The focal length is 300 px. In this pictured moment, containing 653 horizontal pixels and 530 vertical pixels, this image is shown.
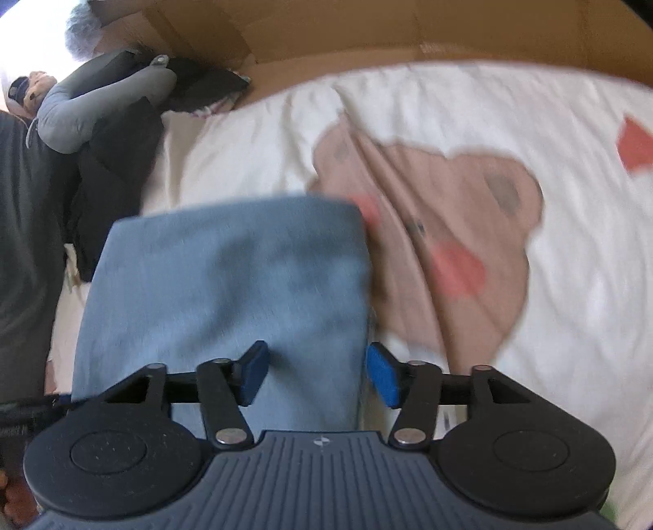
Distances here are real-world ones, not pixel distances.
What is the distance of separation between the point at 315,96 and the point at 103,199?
0.297m

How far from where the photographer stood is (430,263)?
7.10 inches

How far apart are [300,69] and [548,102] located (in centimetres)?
32.3

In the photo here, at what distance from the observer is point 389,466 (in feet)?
0.162

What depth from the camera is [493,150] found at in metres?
0.183

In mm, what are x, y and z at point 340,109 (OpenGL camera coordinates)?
(9, 158, -249)

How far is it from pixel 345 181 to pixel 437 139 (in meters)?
0.080

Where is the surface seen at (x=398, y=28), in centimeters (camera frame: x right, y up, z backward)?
(8.7, 31.9, -27.9)

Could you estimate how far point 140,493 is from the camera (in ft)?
0.118

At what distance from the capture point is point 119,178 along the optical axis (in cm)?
30.4

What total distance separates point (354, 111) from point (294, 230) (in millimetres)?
154

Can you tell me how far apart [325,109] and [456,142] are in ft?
0.429

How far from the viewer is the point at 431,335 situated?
16.4 centimetres

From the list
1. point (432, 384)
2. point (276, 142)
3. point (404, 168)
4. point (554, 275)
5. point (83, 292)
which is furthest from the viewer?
point (83, 292)

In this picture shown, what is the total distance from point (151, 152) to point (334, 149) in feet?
0.816

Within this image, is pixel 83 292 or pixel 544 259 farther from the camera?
pixel 83 292

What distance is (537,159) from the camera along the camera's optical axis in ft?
0.547

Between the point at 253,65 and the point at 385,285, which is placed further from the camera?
the point at 253,65

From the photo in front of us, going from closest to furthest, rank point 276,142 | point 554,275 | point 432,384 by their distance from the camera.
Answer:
1. point 432,384
2. point 554,275
3. point 276,142

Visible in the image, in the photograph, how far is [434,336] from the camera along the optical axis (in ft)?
0.529

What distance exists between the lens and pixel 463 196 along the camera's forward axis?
184 mm

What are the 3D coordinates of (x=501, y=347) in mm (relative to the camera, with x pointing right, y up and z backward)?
(97, -38, -150)

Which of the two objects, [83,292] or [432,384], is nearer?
[432,384]
